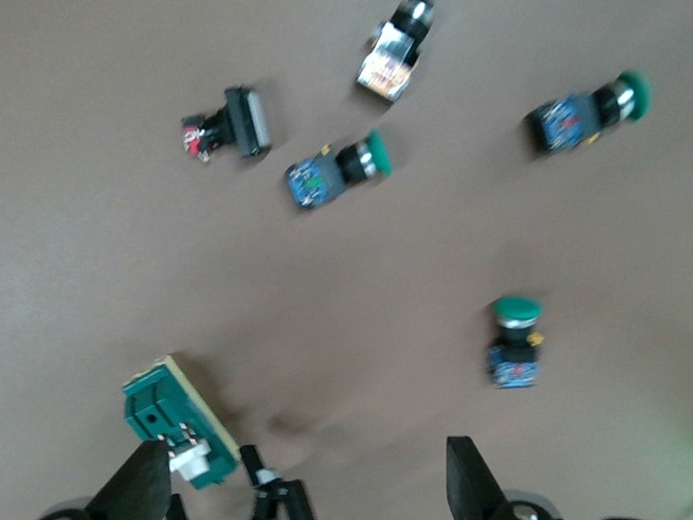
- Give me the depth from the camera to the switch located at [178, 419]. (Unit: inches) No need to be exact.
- 15 inches
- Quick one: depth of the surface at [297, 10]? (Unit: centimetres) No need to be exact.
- 36 centimetres
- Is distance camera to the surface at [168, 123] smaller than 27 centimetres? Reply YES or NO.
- NO
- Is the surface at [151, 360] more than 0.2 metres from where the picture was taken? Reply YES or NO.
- YES
